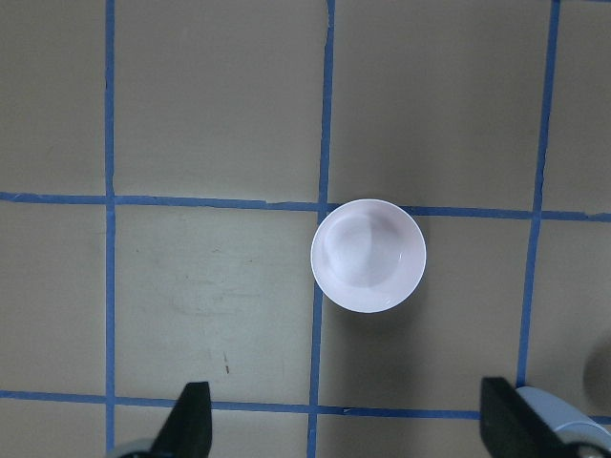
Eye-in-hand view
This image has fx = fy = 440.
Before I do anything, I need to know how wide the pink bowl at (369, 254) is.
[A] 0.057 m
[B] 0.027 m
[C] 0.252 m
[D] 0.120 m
D

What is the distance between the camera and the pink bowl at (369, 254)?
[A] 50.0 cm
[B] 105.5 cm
A

